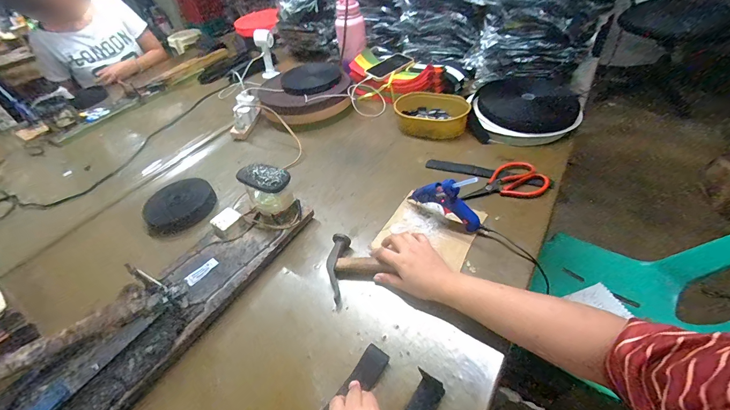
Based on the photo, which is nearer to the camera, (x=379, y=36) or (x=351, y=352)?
(x=351, y=352)

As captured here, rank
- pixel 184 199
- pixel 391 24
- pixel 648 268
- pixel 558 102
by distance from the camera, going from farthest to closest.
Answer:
pixel 391 24, pixel 558 102, pixel 648 268, pixel 184 199

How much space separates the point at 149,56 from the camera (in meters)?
1.41

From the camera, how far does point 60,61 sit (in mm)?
1237

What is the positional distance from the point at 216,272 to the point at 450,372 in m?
0.40

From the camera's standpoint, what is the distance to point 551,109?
2.885ft

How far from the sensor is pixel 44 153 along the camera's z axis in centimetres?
92.1

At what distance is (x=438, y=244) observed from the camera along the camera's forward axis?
22.33 inches

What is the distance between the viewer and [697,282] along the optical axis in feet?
2.31

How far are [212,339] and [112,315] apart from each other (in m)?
0.14

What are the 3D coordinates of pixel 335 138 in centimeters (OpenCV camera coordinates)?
(-7.8, -17.8, 84.7)

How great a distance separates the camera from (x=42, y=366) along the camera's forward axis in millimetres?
414

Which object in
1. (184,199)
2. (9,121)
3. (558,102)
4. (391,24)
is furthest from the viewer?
(9,121)

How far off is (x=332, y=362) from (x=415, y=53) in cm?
92.7

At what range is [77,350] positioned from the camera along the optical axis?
42.4cm

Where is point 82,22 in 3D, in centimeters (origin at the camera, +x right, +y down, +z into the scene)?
(-107.3, -69.5, 120.4)

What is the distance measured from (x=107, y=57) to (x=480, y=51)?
1.44 meters

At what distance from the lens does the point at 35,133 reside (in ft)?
3.31

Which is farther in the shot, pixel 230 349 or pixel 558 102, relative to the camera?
pixel 558 102

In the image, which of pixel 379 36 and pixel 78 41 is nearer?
pixel 379 36

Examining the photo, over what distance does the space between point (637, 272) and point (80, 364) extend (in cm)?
109.6

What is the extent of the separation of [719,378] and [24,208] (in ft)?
3.95

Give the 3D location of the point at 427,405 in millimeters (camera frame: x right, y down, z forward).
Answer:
(79, 252, 396)
